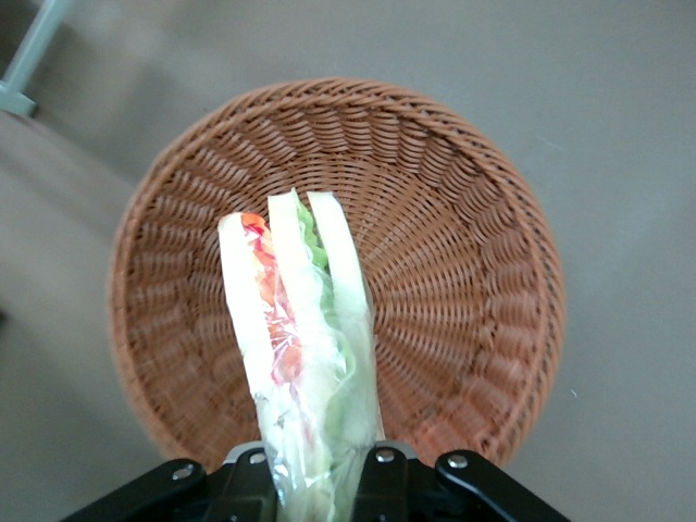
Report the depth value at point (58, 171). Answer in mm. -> Roughly 327 mm.
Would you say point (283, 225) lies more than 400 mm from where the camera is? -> No.
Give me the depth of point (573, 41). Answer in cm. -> Roughly 30.3 cm.
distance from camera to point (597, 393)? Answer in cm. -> Roughly 31.9 cm.
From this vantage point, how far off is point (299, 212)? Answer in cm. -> Roughly 16.5 cm.
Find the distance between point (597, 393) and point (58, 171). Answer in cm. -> Roughly 45.0 cm.
